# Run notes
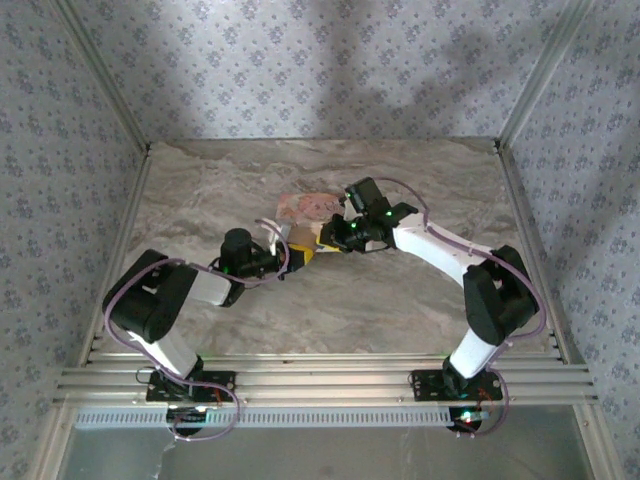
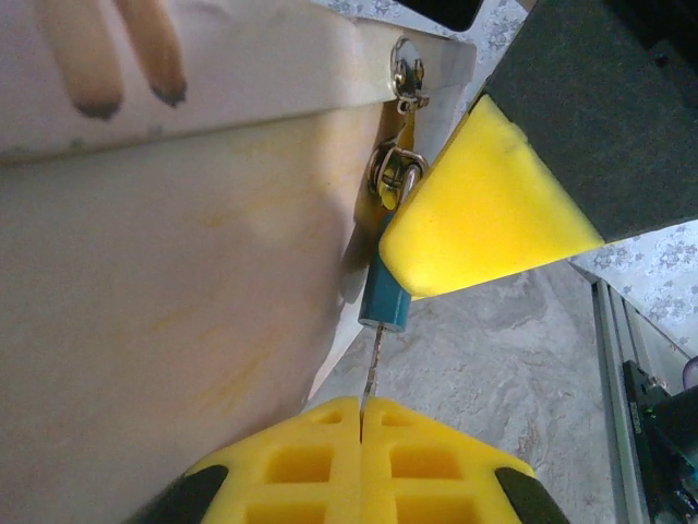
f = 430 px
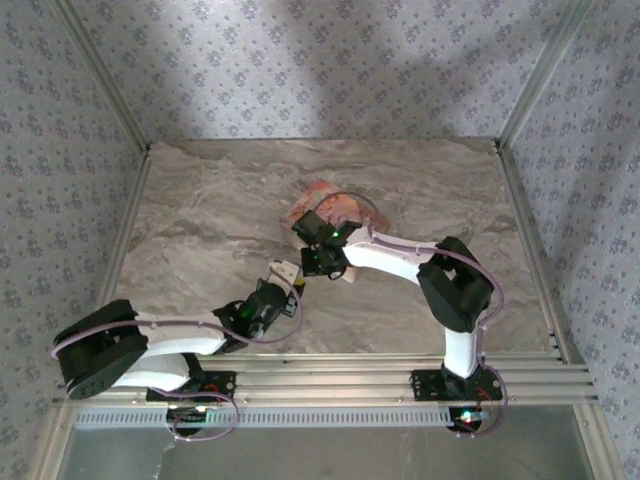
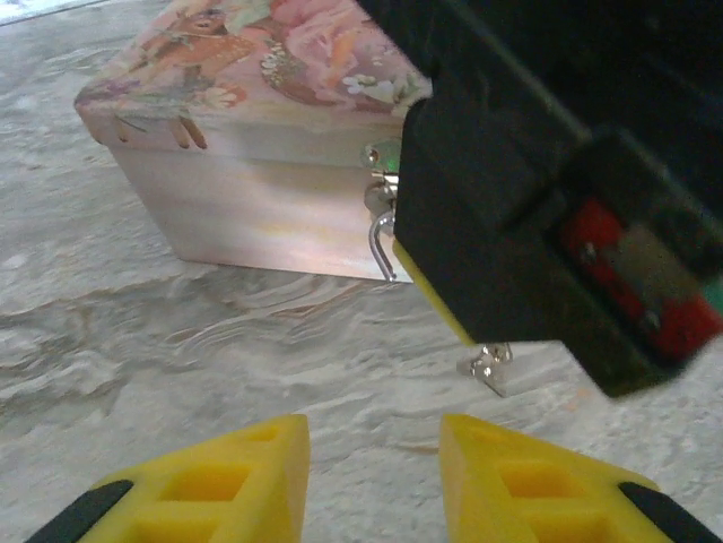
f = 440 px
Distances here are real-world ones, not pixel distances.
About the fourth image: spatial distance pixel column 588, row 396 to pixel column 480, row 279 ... 10.5 centimetres.
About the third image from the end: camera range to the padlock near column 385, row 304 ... 9.0 centimetres.
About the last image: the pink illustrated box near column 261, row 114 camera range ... 14.7 centimetres.
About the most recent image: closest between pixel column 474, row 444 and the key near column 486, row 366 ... Pixel column 474, row 444.
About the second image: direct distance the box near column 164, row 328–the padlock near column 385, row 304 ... 4.9 centimetres.
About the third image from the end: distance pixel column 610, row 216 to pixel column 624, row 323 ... 61.9 centimetres.
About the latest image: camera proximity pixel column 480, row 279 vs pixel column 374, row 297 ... Pixel column 480, row 279.
